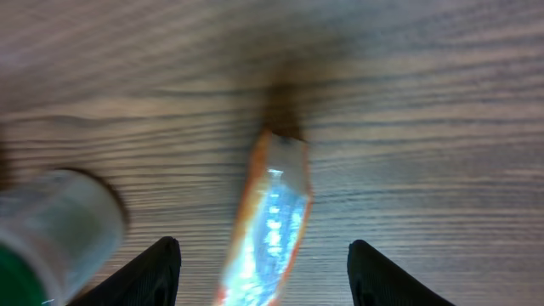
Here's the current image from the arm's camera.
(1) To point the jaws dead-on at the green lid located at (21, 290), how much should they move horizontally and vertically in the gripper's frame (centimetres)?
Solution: left by 10.2 cm, then down by 2.8 cm
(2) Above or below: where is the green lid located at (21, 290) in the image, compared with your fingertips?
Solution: below
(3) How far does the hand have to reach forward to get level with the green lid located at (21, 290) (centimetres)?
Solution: 0.7 cm
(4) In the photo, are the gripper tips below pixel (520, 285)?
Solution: no
